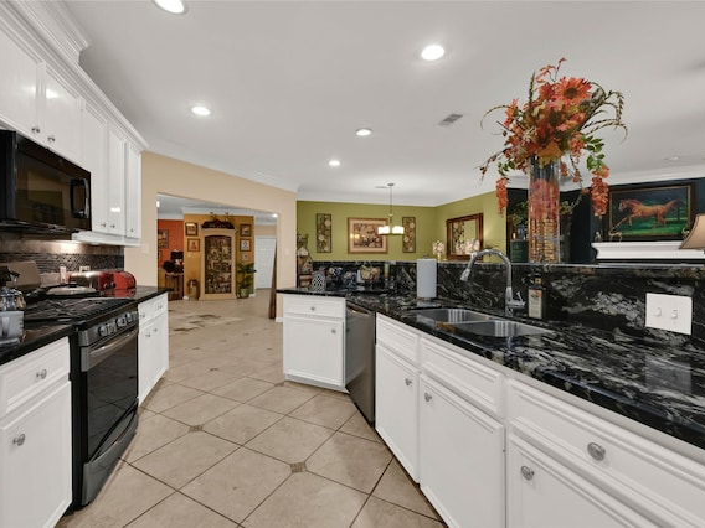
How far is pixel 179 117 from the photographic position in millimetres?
3352

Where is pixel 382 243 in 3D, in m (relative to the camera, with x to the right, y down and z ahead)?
(0.73, -0.50, 8.20)

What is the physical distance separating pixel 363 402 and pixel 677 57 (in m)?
3.37

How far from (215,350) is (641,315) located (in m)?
4.22

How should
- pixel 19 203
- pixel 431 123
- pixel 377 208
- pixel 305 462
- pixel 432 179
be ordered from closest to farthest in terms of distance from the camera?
pixel 19 203 < pixel 305 462 < pixel 431 123 < pixel 432 179 < pixel 377 208

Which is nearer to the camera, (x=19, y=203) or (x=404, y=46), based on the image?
(x=19, y=203)

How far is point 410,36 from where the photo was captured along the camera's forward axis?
217cm

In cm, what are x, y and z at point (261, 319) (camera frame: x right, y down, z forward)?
(-177, 107, 644)

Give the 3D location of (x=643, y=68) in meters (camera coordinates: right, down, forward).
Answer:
(2.22, -1.49, 2.62)

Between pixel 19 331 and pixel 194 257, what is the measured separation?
28.2ft

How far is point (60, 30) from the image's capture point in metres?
1.89

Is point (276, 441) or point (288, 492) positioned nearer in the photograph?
point (288, 492)

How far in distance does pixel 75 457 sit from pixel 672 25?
4037 millimetres

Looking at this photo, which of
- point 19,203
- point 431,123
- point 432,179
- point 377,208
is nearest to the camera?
point 19,203

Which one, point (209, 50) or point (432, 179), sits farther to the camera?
point (432, 179)

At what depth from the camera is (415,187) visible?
23.4ft

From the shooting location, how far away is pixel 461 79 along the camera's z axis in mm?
2734

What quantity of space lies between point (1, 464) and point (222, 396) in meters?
1.85

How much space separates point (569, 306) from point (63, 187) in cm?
274

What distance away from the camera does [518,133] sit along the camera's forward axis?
155 cm

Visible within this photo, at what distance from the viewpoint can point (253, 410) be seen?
257cm

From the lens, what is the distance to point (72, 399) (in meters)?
1.45

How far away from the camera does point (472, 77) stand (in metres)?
2.70
